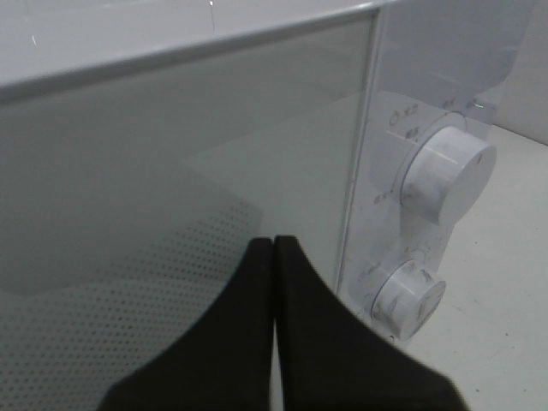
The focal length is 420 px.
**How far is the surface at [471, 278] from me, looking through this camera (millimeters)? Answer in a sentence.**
The surface at [471, 278] sits about 348mm away.

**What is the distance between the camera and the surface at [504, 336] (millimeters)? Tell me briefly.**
About 306mm.

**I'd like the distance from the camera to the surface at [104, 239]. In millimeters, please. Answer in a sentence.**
It's 91mm away.

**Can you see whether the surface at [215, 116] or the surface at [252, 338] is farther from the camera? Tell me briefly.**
Probably the surface at [215, 116].

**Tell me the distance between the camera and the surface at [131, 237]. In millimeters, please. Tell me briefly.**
95mm.

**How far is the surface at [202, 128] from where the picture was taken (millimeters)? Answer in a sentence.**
It's 93mm away.

